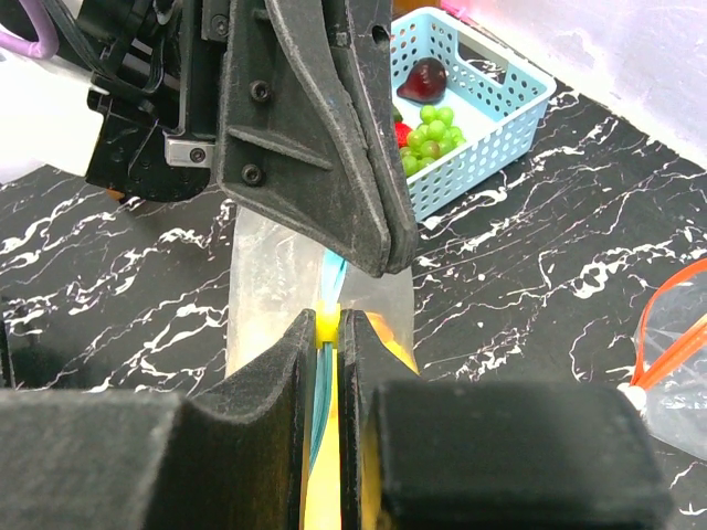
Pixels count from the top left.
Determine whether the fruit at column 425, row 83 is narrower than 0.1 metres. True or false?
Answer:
true
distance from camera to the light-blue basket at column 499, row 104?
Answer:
0.482 metres
